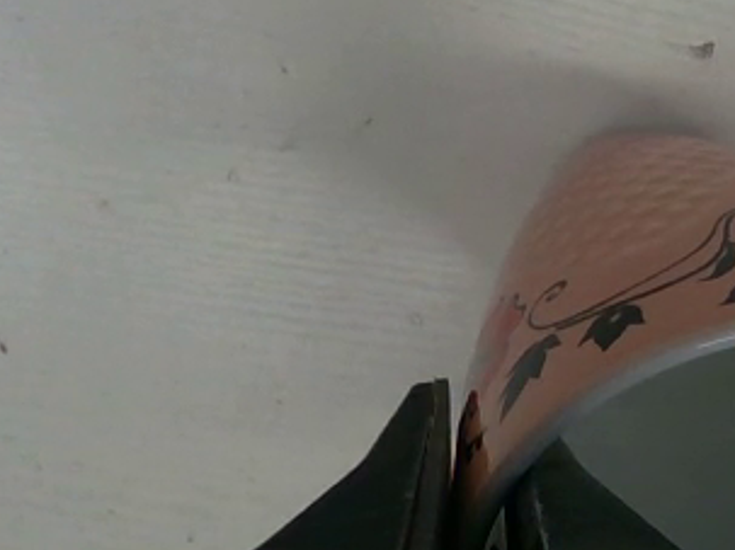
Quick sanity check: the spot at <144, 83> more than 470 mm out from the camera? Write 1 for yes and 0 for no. 0
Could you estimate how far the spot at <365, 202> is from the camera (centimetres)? 20.3 cm
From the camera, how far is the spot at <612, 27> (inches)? 7.4 in
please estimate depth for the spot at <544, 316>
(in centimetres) 12.0 cm
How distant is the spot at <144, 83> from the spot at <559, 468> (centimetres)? 12.6 cm
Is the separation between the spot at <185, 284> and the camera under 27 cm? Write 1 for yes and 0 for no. 1
